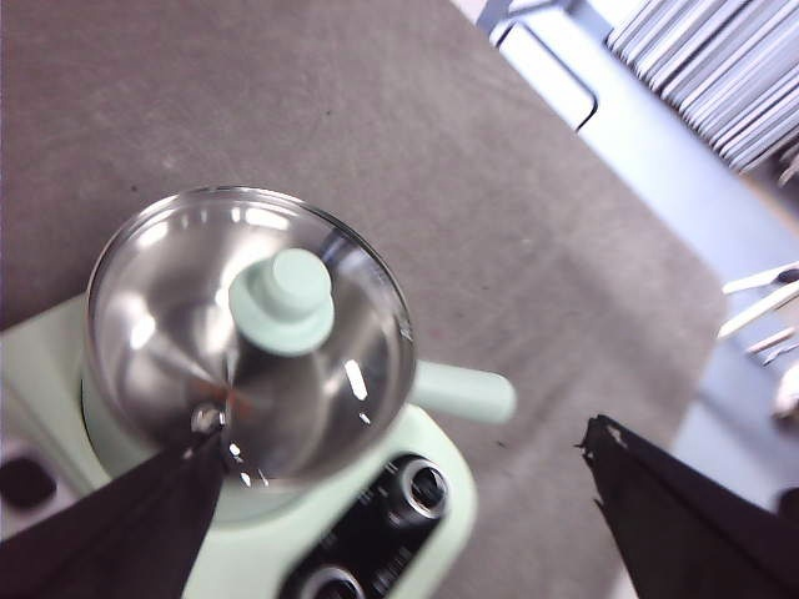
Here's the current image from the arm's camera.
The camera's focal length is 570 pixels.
Is the gripper more to the left than the lid at pixel (240, 302) is? -> No.
Please estimate how far the lid at pixel (240, 302) lies ahead of the gripper tips along its pointing axis. Answer in a sentence. -> The approach depth from the fingertips to the lid at pixel (240, 302) is about 13.1 cm.
